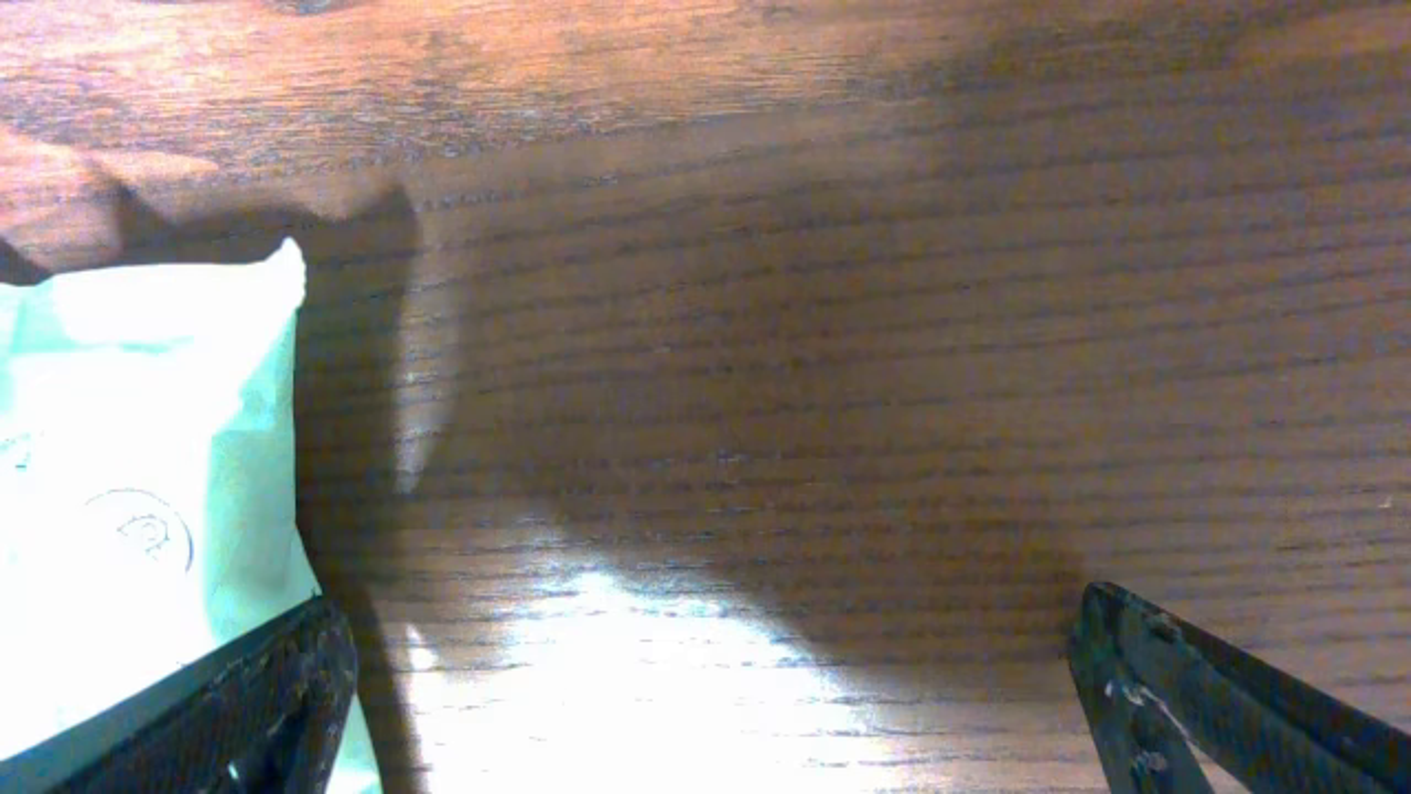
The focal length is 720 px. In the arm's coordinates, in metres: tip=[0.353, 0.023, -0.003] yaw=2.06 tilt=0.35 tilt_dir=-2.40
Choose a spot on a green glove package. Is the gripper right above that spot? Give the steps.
Green glove package: at (155, 561)
Going straight down, the gripper lands at: (703, 630)
Offset right in the image ≈ -0.058 m
Offset up in the image ≈ 0.017 m
Image right, in the arm's axes = (cos(yaw), sin(yaw)) = (cos(2.06), sin(2.06)) = (-0.470, 0.883)
Image up, in the arm's axes = (-sin(yaw), cos(yaw)) = (-0.883, -0.470)
Move = offset right × image right + offset up × image up = -0.058 × (-0.470, 0.883) + 0.017 × (-0.883, -0.470) = (0.012, -0.059) m
Goal = tip + move = (0.353, 0.023) + (0.012, -0.059) = (0.365, -0.036) m
Distance to move = √(0.012² + (-0.059)²) = 0.060 m
Lined up (within 0.02 m)? 0.060 ≥ 0.02, so no
